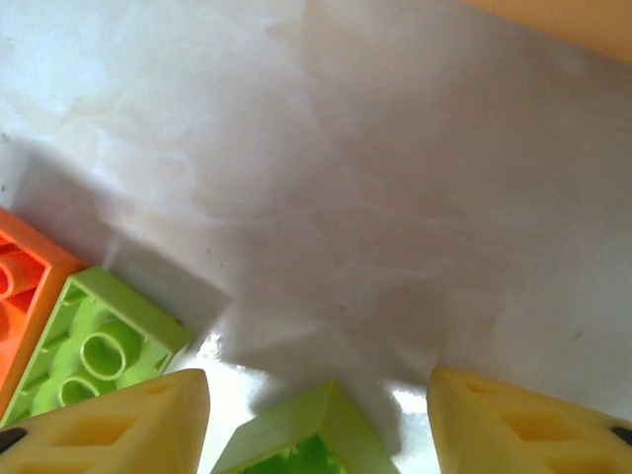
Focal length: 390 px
Estimate the camera's range to the loose green brick at (306, 442).
3.2 inches
Given 8 inches, is the point at (117, 206) nearer the camera than that?
yes
Could you check which is nearer to the camera, the point at (70, 326) or the point at (518, 194)?
the point at (518, 194)
Is the point at (199, 191) more than 1.6 inches from where the picture was taken?
yes
Give me the range from the camera to the point at (204, 233).
3.8 inches
Straight-line distance, the loose green brick at (306, 442) to the point at (250, 382)?
1.1 inches
Please report the distance between the lens and the point at (250, 382).
4.1 inches
what is distance of the point at (355, 437) to the camera
3.5 inches
